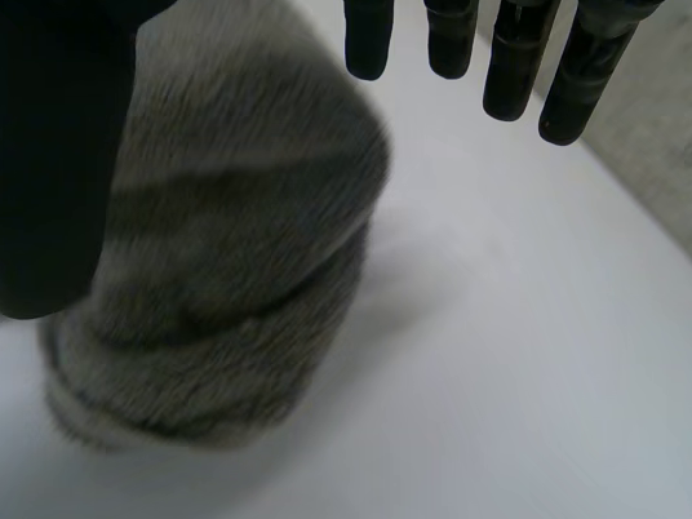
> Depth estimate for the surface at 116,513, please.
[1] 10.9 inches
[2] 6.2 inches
2
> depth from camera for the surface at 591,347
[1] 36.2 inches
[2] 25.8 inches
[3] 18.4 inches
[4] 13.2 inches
4
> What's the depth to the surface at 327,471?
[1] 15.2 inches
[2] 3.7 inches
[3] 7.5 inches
3
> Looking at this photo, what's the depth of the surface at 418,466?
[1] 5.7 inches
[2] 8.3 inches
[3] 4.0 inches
2
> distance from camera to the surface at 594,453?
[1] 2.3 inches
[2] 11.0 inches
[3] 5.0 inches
2
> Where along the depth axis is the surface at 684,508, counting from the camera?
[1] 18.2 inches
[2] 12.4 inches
2
